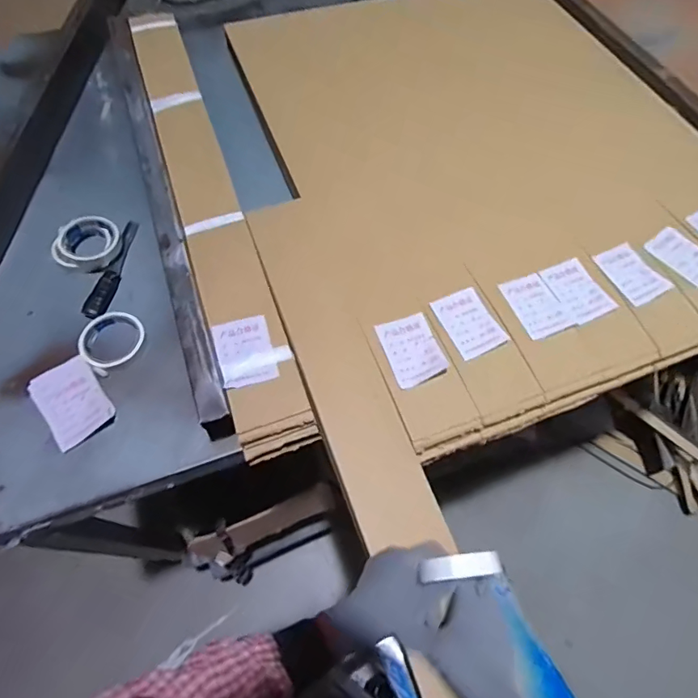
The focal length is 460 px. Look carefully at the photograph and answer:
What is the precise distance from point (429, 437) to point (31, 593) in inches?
51.21

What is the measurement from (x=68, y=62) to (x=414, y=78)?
2.469ft

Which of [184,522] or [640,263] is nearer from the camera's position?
[640,263]

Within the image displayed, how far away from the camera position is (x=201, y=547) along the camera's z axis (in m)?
0.96

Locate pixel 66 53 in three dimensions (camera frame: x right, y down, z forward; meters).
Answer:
(-0.615, -0.644, 0.981)

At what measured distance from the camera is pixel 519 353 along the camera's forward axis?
2.155 feet

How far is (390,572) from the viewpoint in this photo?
0.50m

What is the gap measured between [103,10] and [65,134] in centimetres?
42.8

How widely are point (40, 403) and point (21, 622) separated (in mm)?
991

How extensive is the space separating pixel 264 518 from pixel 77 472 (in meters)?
0.44

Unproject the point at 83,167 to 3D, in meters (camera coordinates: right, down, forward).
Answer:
(-0.536, -0.369, 0.918)

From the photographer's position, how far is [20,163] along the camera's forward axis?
0.83 meters

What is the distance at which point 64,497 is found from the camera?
596mm

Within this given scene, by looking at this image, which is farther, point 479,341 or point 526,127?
point 526,127

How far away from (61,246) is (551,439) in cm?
140.6

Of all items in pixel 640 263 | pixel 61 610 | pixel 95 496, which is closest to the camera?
pixel 95 496

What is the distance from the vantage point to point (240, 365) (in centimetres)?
63.0

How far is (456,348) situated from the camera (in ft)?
2.14

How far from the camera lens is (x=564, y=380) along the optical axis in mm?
642

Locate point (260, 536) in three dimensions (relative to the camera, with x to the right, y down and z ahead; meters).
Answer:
(-0.195, 0.415, 1.032)

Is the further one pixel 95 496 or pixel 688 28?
pixel 688 28

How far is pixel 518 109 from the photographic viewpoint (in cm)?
92.2

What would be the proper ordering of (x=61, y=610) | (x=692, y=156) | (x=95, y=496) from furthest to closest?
(x=61, y=610)
(x=692, y=156)
(x=95, y=496)
